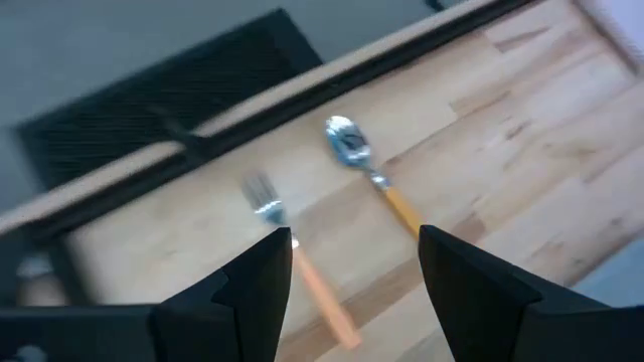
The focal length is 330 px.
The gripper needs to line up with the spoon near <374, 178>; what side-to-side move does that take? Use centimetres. right: 4.5 centimeters
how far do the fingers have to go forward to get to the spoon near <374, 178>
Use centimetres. 25.2 centimeters
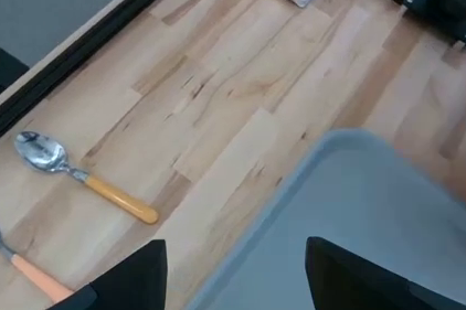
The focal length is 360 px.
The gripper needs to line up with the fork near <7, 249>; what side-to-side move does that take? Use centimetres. left: 23.3 centimeters
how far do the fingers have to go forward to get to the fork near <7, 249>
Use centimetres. 25.8 centimeters
